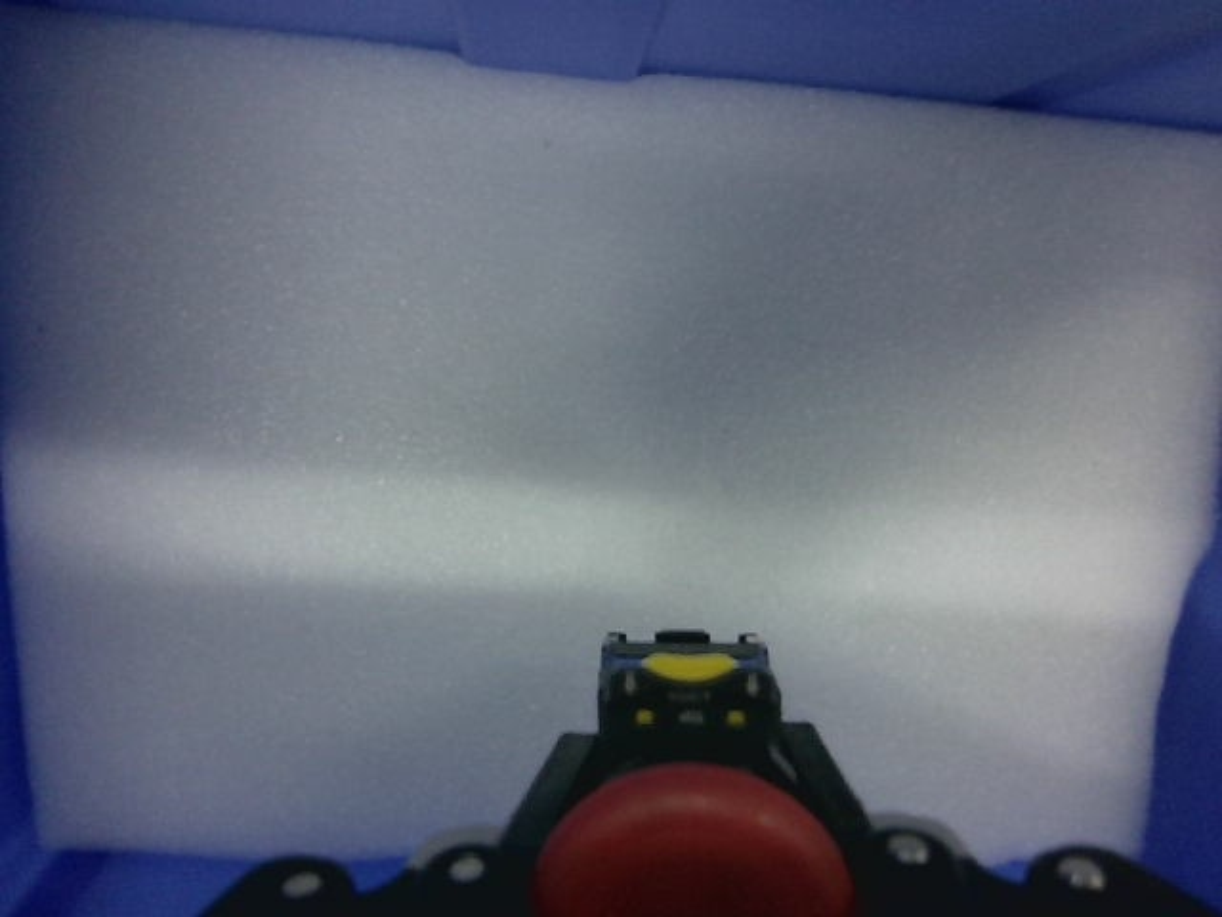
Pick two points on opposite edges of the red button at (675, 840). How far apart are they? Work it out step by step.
True size ≈ 3.7 cm
Edges: (548, 840), (833, 840)
Size in the image = 833 − 548 = 285 px
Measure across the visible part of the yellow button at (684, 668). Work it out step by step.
True size ≈ 1.5 cm
Edges: (646, 668), (734, 668)
Size in the image = 734 − 646 = 88 px
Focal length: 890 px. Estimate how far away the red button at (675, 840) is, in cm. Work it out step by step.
Distance from the camera = focal length × true size / size in the image = 890 × 3.7 / 285 = 11.6 cm
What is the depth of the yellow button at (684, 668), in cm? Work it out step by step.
Distance from the camera = focal length × true size / size in the image = 890 × 1.5 / 88 = 15.2 cm
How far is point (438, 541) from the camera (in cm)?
19.0
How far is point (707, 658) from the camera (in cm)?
15.1
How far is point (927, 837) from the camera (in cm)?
11.4
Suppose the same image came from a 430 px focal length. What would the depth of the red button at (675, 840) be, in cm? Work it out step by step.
Distance from the camera = focal length × true size / size in the image = 430 × 3.7 / 285 = 5.6 cm
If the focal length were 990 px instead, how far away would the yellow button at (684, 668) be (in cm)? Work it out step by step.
Distance from the camera = focal length × true size / size in the image = 990 × 1.5 / 88 = 16.9 cm
